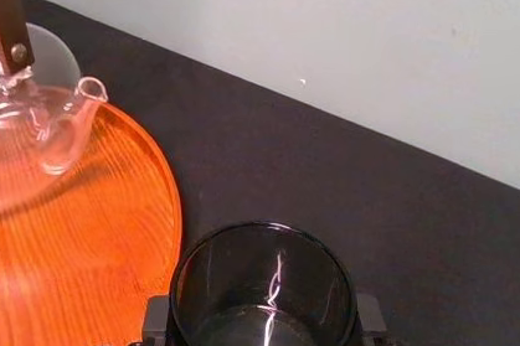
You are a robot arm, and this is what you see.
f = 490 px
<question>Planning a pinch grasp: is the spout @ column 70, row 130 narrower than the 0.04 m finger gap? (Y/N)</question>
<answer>Y</answer>
